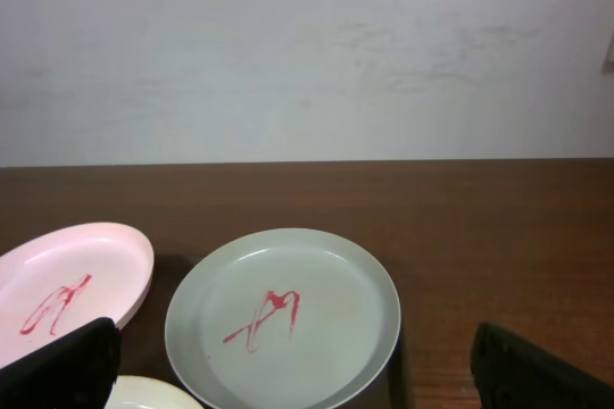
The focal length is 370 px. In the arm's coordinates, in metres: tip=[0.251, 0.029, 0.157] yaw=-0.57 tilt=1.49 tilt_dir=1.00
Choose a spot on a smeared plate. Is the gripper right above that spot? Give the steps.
Smeared plate: at (282, 322)
Where the gripper would land: below the image
Gap right in the image ≈ -0.023 m
Gap up in the image ≈ 0.160 m
Image right, in the arm's axes = (cos(yaw), sin(yaw)) = (cos(-0.57), sin(-0.57)) = (0.842, -0.540)
Image up, in the arm's axes = (-sin(yaw), cos(yaw)) = (0.540, 0.842)
Move = gap right × image right + gap up × image up = -0.023 × (0.842, -0.540) + 0.160 × (0.540, 0.842) = (0.067, 0.147) m
Target = tip + move = (0.251, 0.029) + (0.067, 0.147) = (0.318, 0.176) m
Distance to move = √(0.067² + 0.147²) = 0.162 m
Lined up (within 0.02 m)? 0.162 ≥ 0.02, so no
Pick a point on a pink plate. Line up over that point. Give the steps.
Pink plate: at (71, 278)
Where the gripper would land: below the image
Gap right in the image ≈ -0.241 m
Gap up in the image ≈ 0.223 m
Image right, in the arm's axes = (cos(yaw), sin(yaw)) = (cos(-0.57), sin(-0.57)) = (0.842, -0.540)
Image up, in the arm's axes = (-sin(yaw), cos(yaw)) = (0.540, 0.842)
Move = gap right × image right + gap up × image up = -0.241 × (0.842, -0.540) + 0.223 × (0.540, 0.842) = (-0.083, 0.318) m
Target = tip + move = (0.251, 0.029) + (-0.083, 0.318) = (0.168, 0.347) m
Distance to move = √((-0.083)² + 0.318²) = 0.329 m
Lined up to begin with (within 0.02 m)? 0.329 ≥ 0.02, so no
